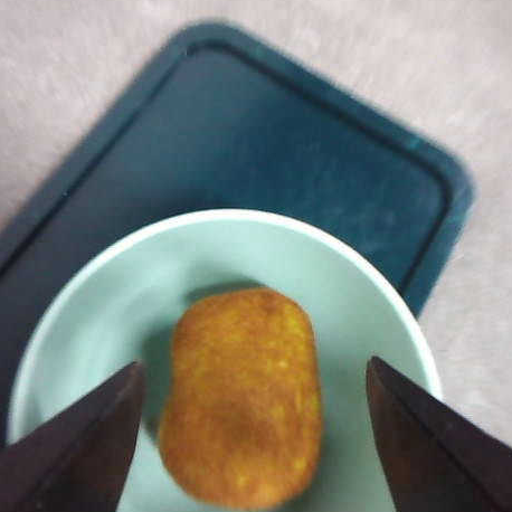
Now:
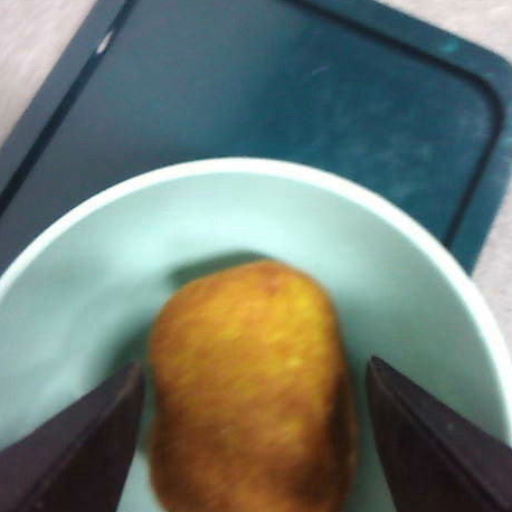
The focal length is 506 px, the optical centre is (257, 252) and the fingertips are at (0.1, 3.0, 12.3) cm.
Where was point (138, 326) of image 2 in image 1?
[159, 326]
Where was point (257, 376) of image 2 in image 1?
[254, 372]
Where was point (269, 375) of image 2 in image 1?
[263, 372]
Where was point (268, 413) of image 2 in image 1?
[261, 399]
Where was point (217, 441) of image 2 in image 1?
[220, 417]
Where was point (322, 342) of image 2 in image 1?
[304, 352]
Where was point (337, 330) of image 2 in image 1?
[315, 344]
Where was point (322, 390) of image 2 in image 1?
[302, 387]
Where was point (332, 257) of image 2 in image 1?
[314, 290]
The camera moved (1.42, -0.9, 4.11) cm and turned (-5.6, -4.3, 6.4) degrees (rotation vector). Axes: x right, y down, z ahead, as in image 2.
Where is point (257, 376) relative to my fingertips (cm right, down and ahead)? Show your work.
Same point in image 1: (254, 372)
Lens distortion: small
Without the rotation = (254, 372) rotated by (5.6, 4.3, -6.4) degrees = (302, 319)
Shift in y = 319 − 376 = -57 px
Pixels from centre = 319 − 252 = 67 px
Depth = (focal length × move down − pixels from centre × move ahead) ÷ shift = (506 × (-0.9) − 67 × 4.11) ÷ (-57) = (-455.4 − 275.37) ÷ (-57) = -730.77 ÷ (-57) = 12.8 cm
Right of the camera = (x − centre x) × depth ÷ focal length = (257 − 257) × 12.8 ÷ 506 = 0.0 cm
Down from the camera = (y − centre y) × depth ÷ focal length = (376 − 252) × 12.8 ÷ 506 = 3.1 cm
From the fingertips = (right, down, depth) − fingertips = (0.0, 3.1, 12.8) − (0.1, 3.0, 12.3) = (-0.1, 0.1, 0.5) cm
Is that point where the fingertips would close? yes
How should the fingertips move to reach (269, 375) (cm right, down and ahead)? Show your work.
Same point in image 1: (263, 372)
Lens distortion: small
Without the rotation = (263, 372) rotated by (5.6, 4.3, -6.4) degrees = (311, 318)
Shift in y = 318 − 375 = -57 px
Pixels from centre = 318 − 252 = 66 px
Depth = (focal length × move down − pixels from centre × move ahead) ÷ shift = (506 × (-0.9) − 66 × 4.11) ÷ (-57) = (-455.4 − 271.26) ÷ (-57) = -726.66 ÷ (-57) = 12.7 cm
Right of the camera = (x − centre x) × depth ÷ focal length = (269 − 257) × 12.7 ÷ 506 = 0.3 cm
Down from the camera = (y − centre y) × depth ÷ focal length = (375 − 252) × 12.7 ÷ 506 = 3.1 cm
From the fingertips = (right, down, depth) − fingertips = (0.3, 3.1, 12.7) − (0.1, 3.0, 12.3) = (0.2, 0.1, 0.4) cm
Is that point where the fingertips would close? yes
